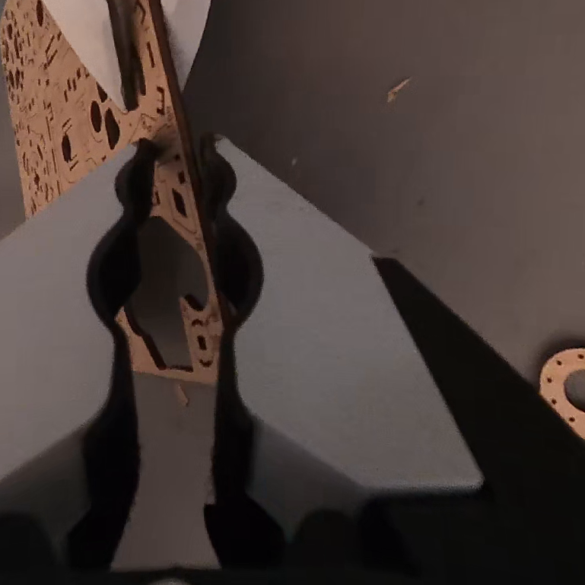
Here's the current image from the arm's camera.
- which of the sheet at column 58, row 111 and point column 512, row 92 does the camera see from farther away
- the sheet at column 58, row 111
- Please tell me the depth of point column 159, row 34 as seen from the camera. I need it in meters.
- approximately 0.13 m
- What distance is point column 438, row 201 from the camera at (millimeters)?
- approximately 180 mm
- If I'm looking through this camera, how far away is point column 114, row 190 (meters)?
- approximately 0.11 m
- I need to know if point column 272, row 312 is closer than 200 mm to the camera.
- yes
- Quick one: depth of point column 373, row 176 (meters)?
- approximately 0.19 m
